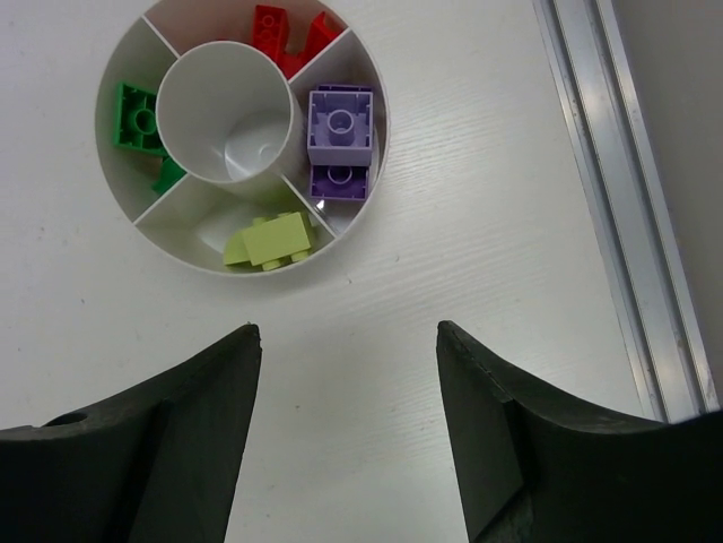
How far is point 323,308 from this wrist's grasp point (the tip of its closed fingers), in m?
0.171

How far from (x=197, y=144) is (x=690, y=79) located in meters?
0.323

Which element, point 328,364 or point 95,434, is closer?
point 95,434

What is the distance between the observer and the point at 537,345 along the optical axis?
1.049 ft

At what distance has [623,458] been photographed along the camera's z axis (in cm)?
4.7

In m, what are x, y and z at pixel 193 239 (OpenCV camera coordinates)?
(-0.103, -0.021, 0.269)

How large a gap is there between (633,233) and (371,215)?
0.647 ft

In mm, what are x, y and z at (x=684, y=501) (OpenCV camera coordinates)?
(29, 20, 40)

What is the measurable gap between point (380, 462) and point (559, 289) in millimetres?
180

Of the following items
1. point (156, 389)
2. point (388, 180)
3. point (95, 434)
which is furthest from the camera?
point (388, 180)

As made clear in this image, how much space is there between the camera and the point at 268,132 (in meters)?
0.285

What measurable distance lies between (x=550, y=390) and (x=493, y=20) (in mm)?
300

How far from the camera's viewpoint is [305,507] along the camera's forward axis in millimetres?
327

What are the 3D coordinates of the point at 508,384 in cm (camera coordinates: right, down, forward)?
(3.0, 2.2, 9.1)

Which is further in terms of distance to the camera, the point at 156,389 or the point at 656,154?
the point at 656,154

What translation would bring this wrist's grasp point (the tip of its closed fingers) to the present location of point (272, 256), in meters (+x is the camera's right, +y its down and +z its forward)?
(-0.040, -0.028, 0.075)

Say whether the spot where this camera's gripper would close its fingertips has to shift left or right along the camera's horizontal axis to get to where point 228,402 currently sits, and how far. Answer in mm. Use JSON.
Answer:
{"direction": "left", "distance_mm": 29}

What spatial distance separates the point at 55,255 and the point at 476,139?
310mm

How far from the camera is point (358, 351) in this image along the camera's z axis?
32.0 centimetres

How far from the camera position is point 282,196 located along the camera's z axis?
0.246 metres

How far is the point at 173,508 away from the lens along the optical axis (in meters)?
0.081

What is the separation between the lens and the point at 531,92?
0.310 m

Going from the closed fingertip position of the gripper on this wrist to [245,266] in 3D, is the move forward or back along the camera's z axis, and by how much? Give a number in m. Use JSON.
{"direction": "forward", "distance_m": 0.092}

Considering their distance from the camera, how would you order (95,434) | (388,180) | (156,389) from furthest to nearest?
(388,180), (156,389), (95,434)

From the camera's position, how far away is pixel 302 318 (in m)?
0.319

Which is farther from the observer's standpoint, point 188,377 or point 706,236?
point 706,236

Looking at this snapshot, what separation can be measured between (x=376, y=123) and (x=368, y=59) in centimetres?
3.1
